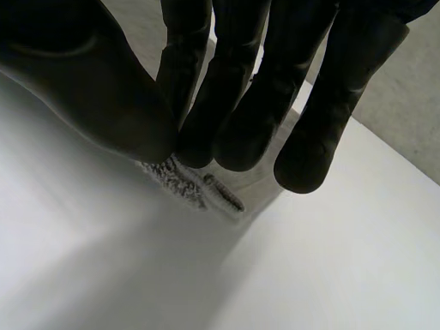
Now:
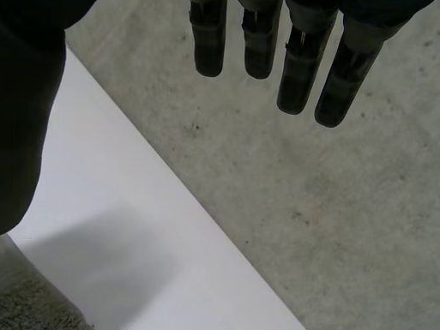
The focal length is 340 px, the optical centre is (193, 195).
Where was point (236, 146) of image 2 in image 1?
[395, 62]
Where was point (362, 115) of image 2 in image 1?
out of view
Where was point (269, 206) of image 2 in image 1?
[439, 113]
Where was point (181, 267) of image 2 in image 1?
[362, 176]
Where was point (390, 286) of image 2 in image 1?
out of view
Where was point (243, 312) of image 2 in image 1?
[424, 209]
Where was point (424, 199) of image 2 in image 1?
out of view
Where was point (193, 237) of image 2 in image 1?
[365, 152]
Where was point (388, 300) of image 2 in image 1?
out of view
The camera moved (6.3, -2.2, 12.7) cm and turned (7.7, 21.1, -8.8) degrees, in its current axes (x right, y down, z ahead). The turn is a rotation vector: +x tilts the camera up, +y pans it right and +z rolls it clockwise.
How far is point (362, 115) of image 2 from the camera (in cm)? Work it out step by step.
Same point in image 1: out of view, so can't triangulate
Depth by eye: about 45.2 cm
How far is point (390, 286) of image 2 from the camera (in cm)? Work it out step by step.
Same point in image 1: out of view, so can't triangulate
Depth by eye: about 48.3 cm
